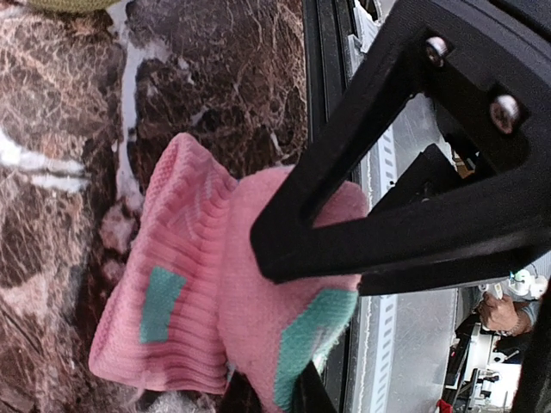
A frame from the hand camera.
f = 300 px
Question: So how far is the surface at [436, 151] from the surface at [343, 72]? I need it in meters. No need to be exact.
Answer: 0.12 meters.

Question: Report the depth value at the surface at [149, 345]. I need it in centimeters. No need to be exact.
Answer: 8 centimeters.

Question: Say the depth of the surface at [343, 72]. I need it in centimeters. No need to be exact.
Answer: 20 centimeters.

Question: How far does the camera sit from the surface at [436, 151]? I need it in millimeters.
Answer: 112 millimeters.

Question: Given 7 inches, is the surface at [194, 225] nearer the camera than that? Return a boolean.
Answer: True

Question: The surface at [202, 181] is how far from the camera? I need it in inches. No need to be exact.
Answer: 4 inches.

